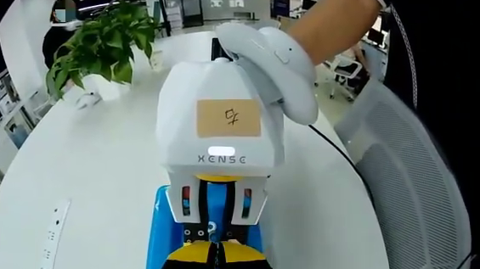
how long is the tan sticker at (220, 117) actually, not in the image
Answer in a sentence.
Tip to tip, the tan sticker at (220, 117) measures about 25 mm.

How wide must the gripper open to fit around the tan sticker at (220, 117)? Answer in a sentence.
A grasp on the tan sticker at (220, 117) requires a jaw opening of about 15 mm.

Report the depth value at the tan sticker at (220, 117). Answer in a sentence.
Measured from the camera, the tan sticker at (220, 117) is 69 mm away.

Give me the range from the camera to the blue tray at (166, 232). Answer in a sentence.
Along the camera's viewing axis, the blue tray at (166, 232) is 212 mm out.

